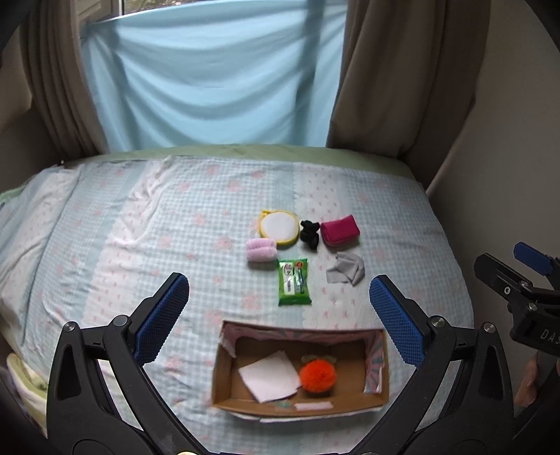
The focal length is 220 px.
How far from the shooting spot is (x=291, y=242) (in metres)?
0.546

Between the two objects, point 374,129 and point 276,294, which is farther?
point 374,129

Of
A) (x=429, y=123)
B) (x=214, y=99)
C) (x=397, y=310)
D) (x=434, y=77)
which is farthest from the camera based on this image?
(x=214, y=99)

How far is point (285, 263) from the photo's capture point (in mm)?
500

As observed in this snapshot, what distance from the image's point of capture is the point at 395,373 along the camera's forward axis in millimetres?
341

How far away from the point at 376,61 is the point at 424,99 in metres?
0.240

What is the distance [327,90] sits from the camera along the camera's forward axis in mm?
829

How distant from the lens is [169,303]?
88 mm

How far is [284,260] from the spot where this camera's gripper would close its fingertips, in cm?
38.5

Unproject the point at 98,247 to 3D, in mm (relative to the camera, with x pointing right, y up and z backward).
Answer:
(-563, -101, -488)

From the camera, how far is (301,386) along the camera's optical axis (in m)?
0.337

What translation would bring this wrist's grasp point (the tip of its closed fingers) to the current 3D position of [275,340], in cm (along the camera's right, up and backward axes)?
(-0.8, -22.8, -27.0)

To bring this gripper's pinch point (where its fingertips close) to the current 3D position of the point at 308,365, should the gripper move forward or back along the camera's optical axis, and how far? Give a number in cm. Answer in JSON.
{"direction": "forward", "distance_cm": 20.4}

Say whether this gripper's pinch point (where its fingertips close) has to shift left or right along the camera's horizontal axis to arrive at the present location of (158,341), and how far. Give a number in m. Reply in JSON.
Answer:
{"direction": "left", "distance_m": 0.053}

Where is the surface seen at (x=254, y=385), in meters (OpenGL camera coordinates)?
(-0.050, -0.334, -0.325)

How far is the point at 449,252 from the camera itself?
0.541 m

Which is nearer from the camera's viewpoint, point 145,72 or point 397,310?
point 397,310

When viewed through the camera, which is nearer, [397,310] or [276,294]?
[397,310]

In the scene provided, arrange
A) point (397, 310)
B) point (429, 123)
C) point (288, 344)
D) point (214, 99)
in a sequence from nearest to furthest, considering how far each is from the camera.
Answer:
1. point (397, 310)
2. point (288, 344)
3. point (429, 123)
4. point (214, 99)

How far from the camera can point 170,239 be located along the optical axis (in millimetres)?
534

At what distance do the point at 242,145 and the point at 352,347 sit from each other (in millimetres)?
759

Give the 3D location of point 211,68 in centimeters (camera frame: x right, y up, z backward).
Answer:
(-28.9, 61.7, -72.5)

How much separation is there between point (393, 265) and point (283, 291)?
310 mm

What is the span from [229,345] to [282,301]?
0.521 feet

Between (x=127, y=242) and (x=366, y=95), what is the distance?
0.921 metres

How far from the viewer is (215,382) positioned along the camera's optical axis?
26.6 centimetres

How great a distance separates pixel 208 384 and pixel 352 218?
53.7cm
